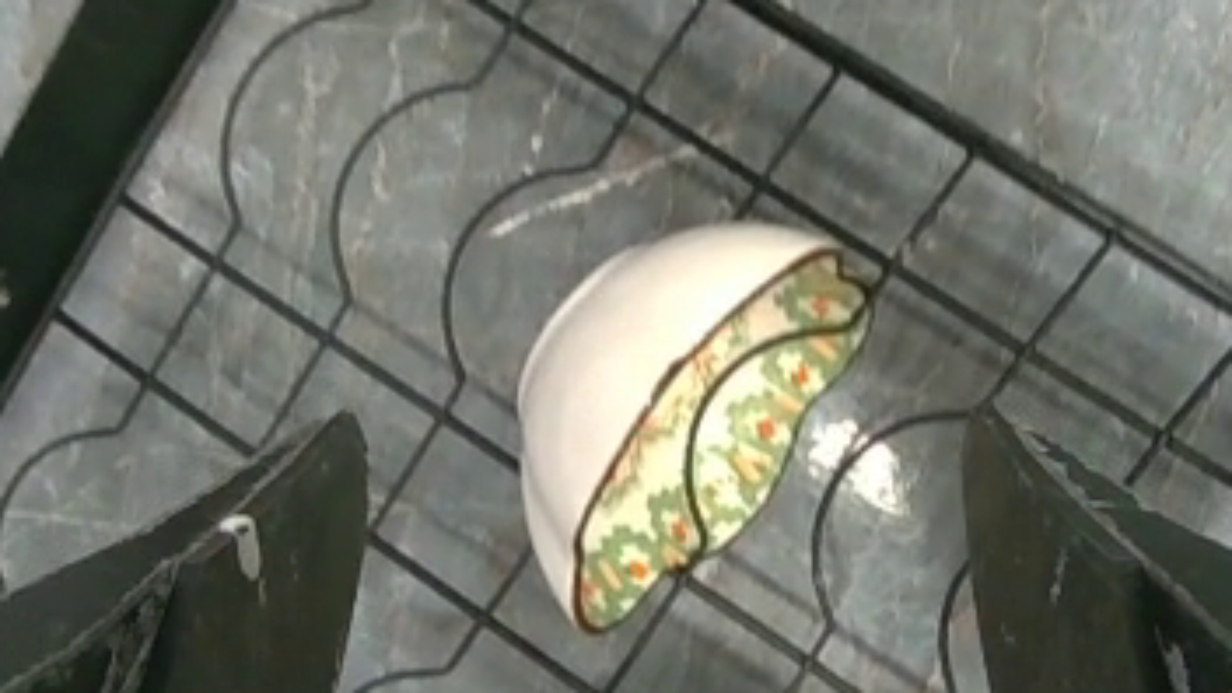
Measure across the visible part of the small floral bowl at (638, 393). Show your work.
True size ~ 8.3 cm
Edge pixels: (534, 535), (826, 243)
Size in pixels = sqrt((826 - 534)**2 + (535 - 243)**2) = 413 px
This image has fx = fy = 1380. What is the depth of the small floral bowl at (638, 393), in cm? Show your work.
Depth = focal length * true size / size in pixels = 1380 * 8.3 / 413 = 27.7 cm
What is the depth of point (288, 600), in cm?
12.1
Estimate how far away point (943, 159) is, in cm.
33.2
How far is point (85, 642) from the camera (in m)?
0.085
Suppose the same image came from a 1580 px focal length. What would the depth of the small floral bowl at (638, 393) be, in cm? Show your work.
Depth = focal length * true size / size in pixels = 1580 * 8.3 / 413 = 31.8 cm
